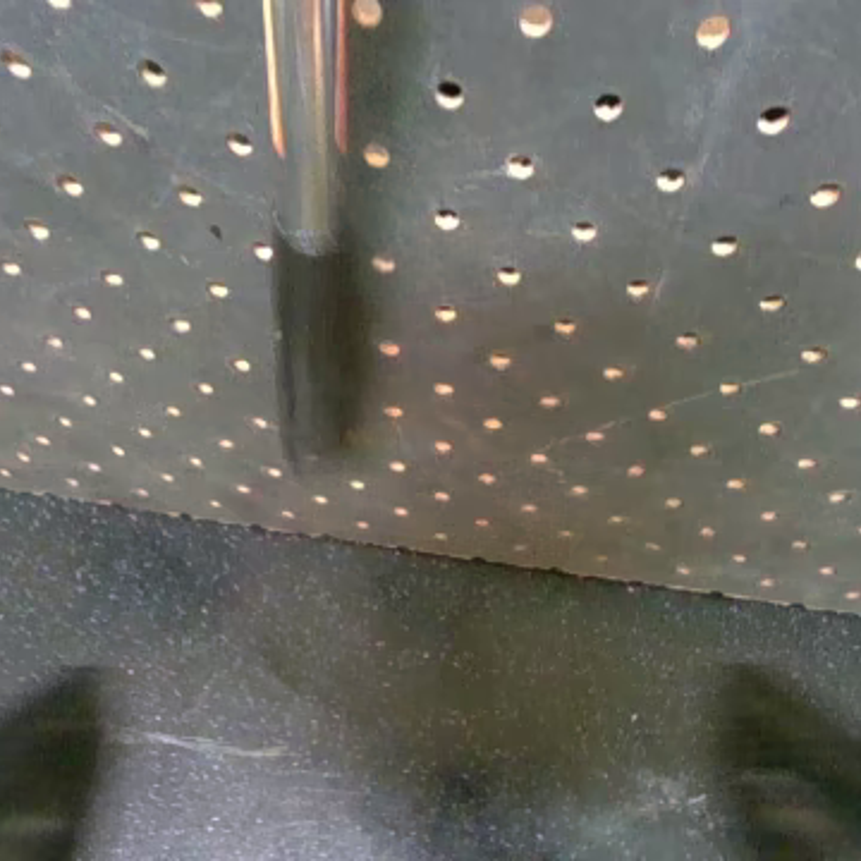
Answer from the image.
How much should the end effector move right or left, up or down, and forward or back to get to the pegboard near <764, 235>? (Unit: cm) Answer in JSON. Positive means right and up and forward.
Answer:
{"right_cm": 6.5, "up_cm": 3.8, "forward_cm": 7.7}
